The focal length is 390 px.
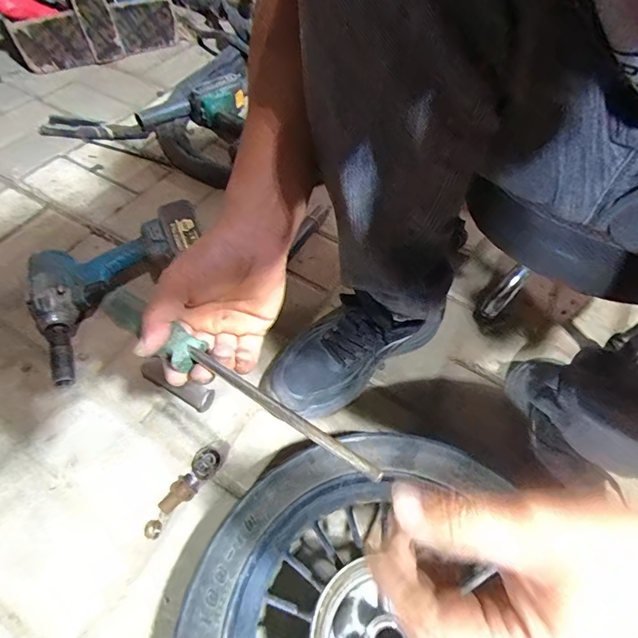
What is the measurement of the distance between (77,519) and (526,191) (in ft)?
1.88

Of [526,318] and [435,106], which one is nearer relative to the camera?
[435,106]

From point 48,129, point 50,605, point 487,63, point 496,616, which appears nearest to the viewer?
point 496,616

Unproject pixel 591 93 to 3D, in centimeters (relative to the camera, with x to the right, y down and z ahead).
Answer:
(18.5, -15.3, 26.3)

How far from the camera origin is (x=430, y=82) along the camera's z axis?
20.8 centimetres

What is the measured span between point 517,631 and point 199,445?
39.0 centimetres

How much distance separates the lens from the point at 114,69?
87.2cm

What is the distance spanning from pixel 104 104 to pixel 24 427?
2.236ft

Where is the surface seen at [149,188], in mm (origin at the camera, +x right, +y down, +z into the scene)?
(-307, -236, 702)

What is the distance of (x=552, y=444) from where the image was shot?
388mm

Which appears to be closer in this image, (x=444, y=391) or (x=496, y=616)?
(x=496, y=616)

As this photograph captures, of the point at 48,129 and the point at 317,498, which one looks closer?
the point at 317,498

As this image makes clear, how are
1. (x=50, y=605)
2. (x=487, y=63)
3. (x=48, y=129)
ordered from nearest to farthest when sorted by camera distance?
1. (x=487, y=63)
2. (x=50, y=605)
3. (x=48, y=129)

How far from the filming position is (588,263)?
40.4cm

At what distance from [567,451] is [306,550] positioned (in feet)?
0.92

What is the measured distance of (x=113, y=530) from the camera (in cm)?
41.5

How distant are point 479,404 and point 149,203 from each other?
632 millimetres

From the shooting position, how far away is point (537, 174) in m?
0.34

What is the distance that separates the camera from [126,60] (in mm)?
903

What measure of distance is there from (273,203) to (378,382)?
0.31 m

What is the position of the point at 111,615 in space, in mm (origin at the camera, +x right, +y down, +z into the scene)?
(-202, 289, 377)

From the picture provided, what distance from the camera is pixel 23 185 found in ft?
2.26

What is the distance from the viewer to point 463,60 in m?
0.20
